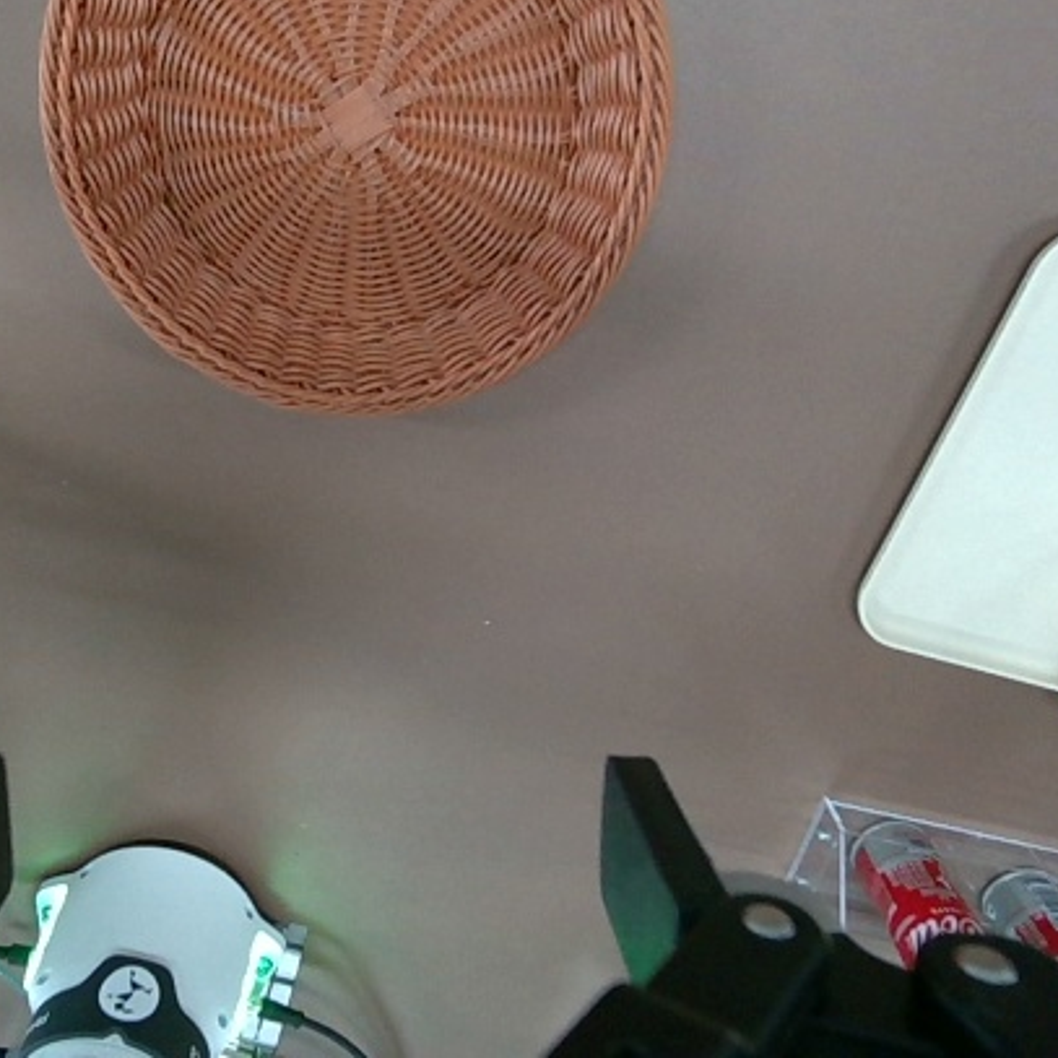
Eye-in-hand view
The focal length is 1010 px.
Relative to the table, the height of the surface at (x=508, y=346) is 5 cm.
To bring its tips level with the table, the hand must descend 41 cm.
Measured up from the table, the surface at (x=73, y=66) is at 5 cm.
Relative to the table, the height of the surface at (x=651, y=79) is 5 cm.
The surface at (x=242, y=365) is 5 cm above the table.
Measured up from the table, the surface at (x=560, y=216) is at 2 cm.
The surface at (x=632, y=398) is 0 cm above the table.
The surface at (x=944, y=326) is 0 cm above the table.
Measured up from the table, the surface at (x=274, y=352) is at 4 cm.
